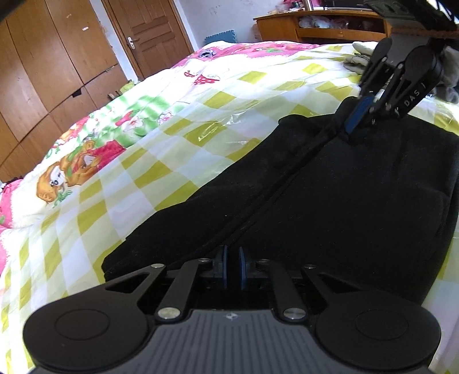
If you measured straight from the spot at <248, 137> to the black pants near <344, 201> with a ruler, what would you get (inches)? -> 6.7 in
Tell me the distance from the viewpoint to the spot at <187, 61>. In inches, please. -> 32.3 in
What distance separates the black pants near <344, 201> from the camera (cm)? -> 17.0 cm
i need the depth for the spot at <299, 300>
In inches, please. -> 2.6 in
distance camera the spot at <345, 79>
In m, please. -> 0.354 m
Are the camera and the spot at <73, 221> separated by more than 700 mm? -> no
